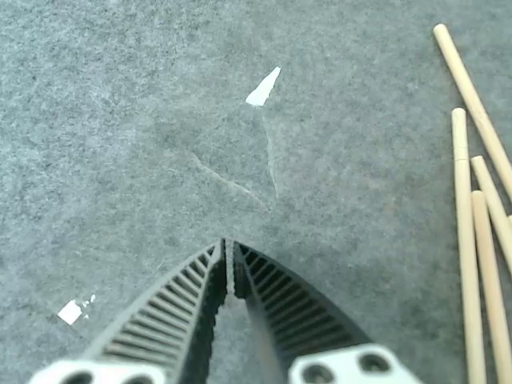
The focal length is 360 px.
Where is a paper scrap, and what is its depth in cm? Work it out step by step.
Location: (264, 86)
Edge pixels: (251, 105), (280, 72)
Size in the image = sqrt((280 - 251)^2 + (105 - 72)^2) = 44 px
Actual size ≈ 2.3 cm
Depth = focal length * actual size / size in the image = 360 * 2.3 / 44 = 18.8 cm
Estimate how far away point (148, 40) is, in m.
0.189
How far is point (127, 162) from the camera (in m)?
0.170
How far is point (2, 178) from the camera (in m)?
0.170
